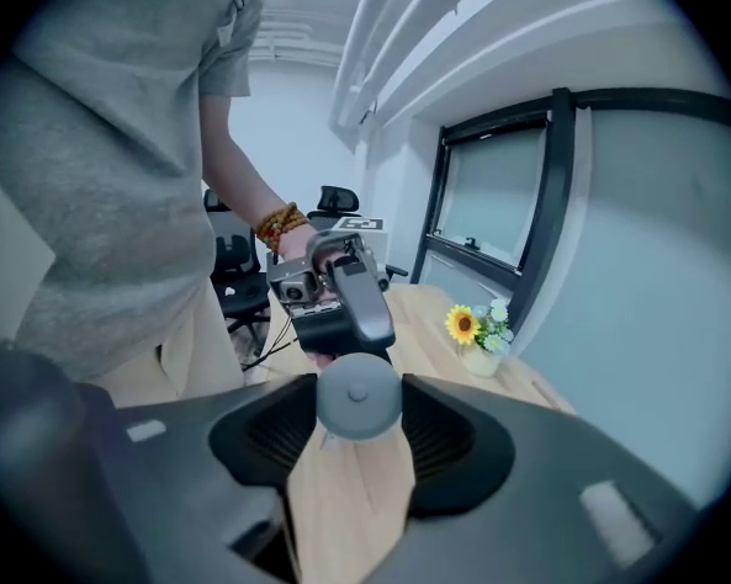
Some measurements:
range delta the surface at (264, 298) minus the surface at (358, 450): 0.904 meters
the surface at (342, 404) observed depth: 0.087 meters
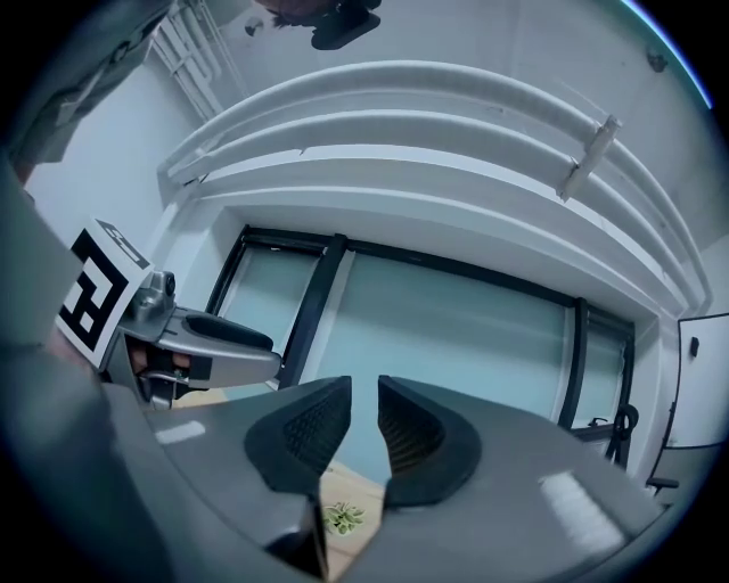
the surface at (359, 236) observed depth: 0.980 meters
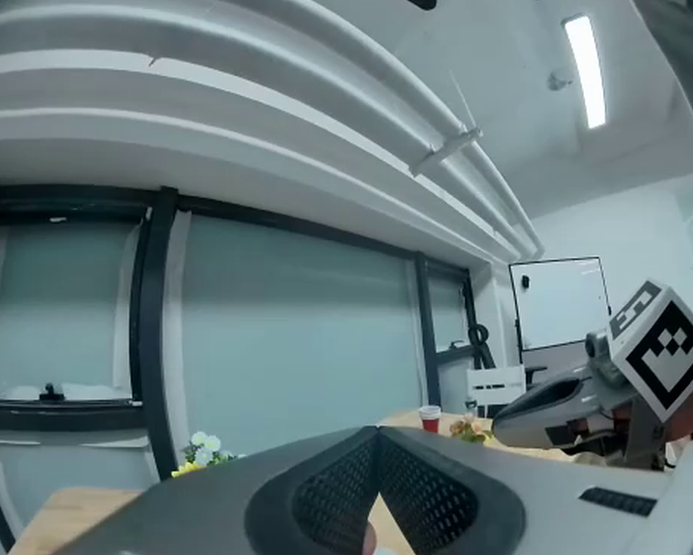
the surface at (225, 239) observed depth: 1.054 meters
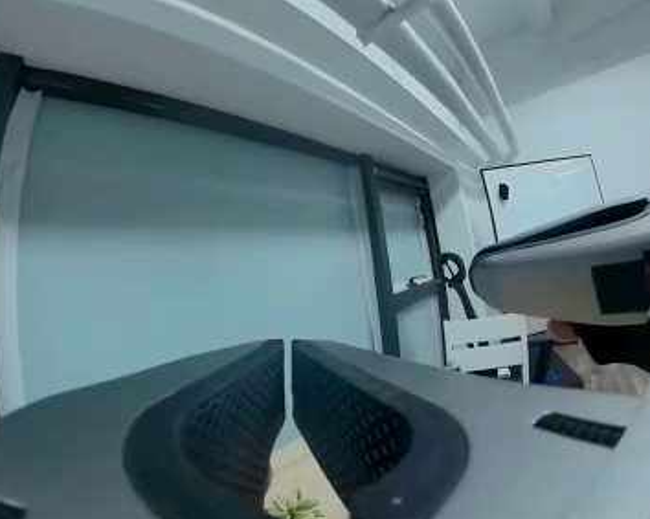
the surface at (351, 307) observed depth: 1.391 meters
